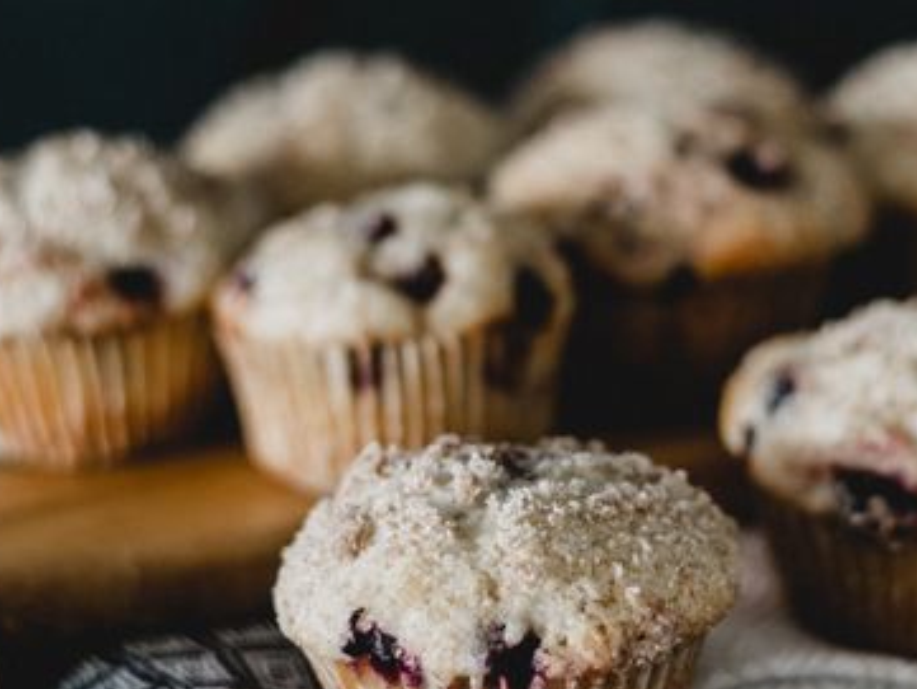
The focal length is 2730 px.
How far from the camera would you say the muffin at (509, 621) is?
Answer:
45.0 cm
